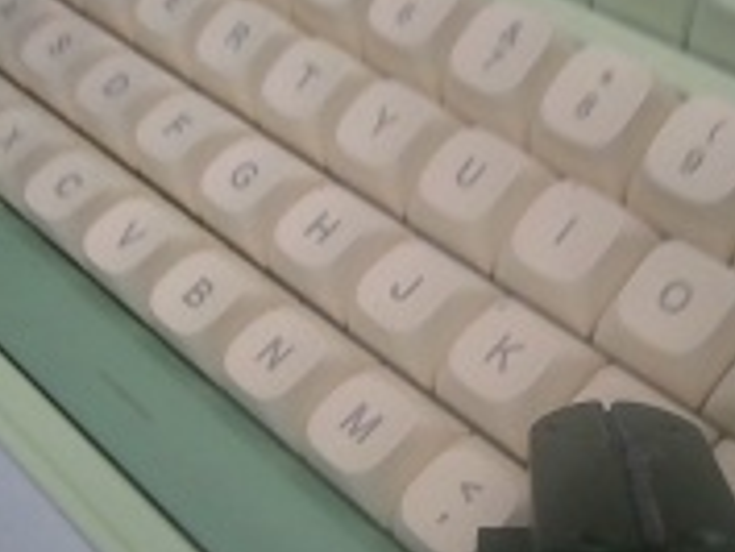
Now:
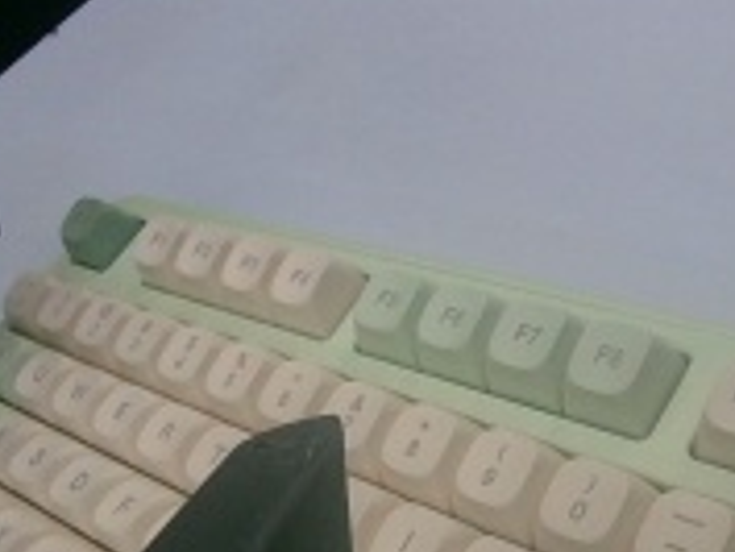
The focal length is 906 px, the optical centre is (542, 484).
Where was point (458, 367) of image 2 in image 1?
[652, 6]
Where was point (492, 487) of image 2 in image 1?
[695, 177]
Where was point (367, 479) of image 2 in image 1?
[510, 138]
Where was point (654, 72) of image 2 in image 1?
out of view
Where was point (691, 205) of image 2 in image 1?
out of view
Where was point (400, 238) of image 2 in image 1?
out of view
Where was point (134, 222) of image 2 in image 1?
out of view
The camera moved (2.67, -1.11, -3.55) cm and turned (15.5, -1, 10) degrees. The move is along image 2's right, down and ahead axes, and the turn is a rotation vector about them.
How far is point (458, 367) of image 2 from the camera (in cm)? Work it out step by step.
Same point in image 1: (652, 6)
Lens distortion: small
Without the rotation = (652, 6) rotated by (-15.5, 1, -10) degrees = (600, 273)
Disparity in x = 600 - 458 = 142 px
Pixels from centre = 600 - 542 = 58 px
Depth = (focal length * move right - pixels from centre * move ahead) / disparity = (906 * 2.67 - 58 * (-3.55)) / 142 = (2419.02 - (-205.9)) / 142 = 2624.92 / 142 = 18.5 cm
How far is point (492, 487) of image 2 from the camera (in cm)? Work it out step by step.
Same point in image 1: (695, 177)
Lens distortion: small
Without the rotation = (695, 177) rotated by (-15.5, 1, -10) degrees = (670, 410)
Disparity in x = 670 - 492 = 178 px
Pixels from centre = 670 - 542 = 128 px
Depth = (focal length * move right - pixels from centre * move ahead) / disparity = (906 * 2.67 - 128 * (-3.55)) / 178 = (2419.02 - (-454.4)) / 178 = 2873.42 / 178 = 16.1 cm
